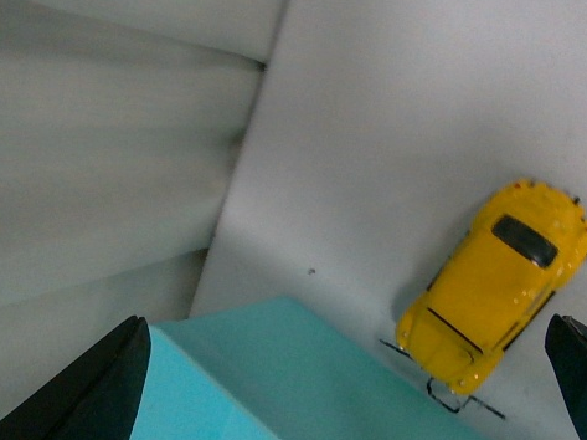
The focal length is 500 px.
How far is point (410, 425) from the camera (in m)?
0.227
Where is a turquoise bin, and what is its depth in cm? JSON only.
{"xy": [297, 419], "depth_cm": 19.8}
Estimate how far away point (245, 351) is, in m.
0.229
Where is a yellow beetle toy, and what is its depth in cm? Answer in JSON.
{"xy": [498, 280], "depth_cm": 20.2}
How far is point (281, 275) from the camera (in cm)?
31.0
